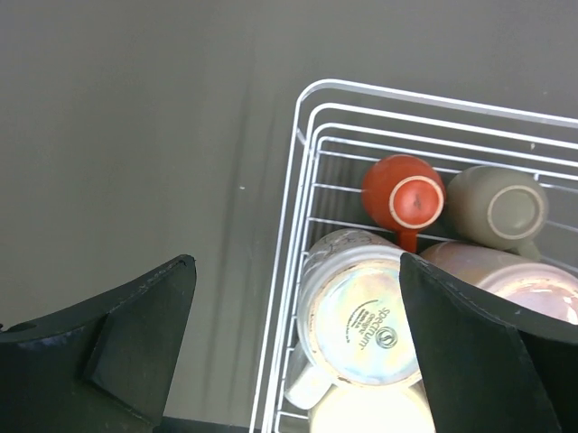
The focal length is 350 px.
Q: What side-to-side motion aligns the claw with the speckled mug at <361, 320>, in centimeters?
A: Looks like 3.7 centimeters right.
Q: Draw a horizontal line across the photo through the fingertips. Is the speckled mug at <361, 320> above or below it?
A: The speckled mug at <361, 320> appears below the fingertips in the photo.
